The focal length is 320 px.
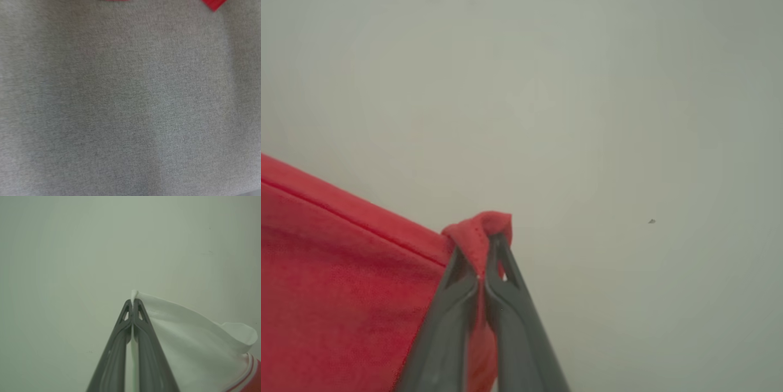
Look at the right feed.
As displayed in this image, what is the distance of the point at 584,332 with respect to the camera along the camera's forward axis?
37.7 centimetres

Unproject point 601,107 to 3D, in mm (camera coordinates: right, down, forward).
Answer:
(76, -85, 321)

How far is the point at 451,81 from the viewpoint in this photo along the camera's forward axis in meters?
0.307

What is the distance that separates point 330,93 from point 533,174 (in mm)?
216

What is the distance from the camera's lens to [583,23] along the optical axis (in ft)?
0.997

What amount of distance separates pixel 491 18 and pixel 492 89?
0.193 feet

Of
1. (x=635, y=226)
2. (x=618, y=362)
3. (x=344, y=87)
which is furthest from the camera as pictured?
(x=618, y=362)

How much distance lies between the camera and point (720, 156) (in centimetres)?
33.7

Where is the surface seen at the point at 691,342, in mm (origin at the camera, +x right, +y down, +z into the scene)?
(212, 182, 387)

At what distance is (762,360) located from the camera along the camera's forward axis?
1.304ft

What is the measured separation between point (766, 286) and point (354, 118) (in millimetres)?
492

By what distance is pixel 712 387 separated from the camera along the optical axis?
1.330 feet

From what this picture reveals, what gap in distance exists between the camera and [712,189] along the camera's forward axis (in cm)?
34.4

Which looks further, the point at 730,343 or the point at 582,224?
the point at 730,343

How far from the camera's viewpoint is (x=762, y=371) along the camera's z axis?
40.2cm

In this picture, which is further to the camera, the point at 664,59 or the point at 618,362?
the point at 618,362

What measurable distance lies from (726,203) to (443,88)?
0.315 metres

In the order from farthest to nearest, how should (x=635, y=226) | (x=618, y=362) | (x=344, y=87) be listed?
(x=618, y=362)
(x=635, y=226)
(x=344, y=87)

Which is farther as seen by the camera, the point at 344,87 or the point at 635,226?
the point at 635,226

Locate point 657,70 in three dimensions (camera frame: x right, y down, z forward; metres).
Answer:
(0.126, -0.116, 0.316)

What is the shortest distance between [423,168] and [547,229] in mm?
147

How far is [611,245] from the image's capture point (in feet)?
1.157

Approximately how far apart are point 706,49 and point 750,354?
36.5 centimetres
